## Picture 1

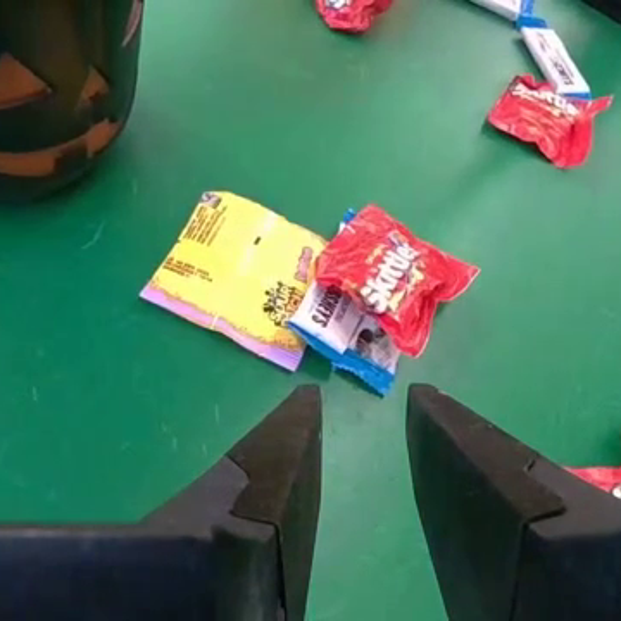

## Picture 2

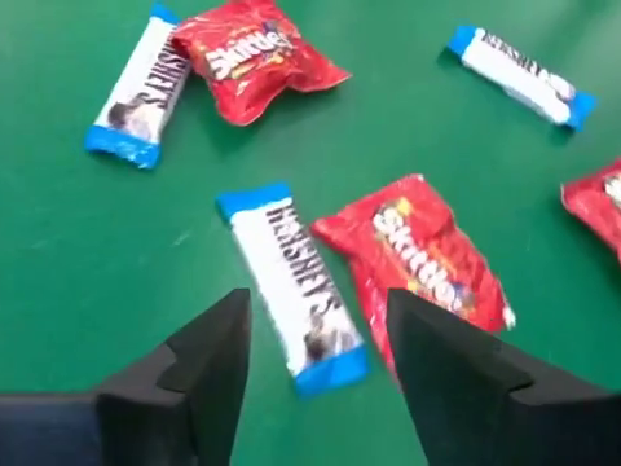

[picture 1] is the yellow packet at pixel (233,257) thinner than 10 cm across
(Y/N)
Y
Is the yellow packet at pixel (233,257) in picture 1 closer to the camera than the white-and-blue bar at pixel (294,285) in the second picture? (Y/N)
N
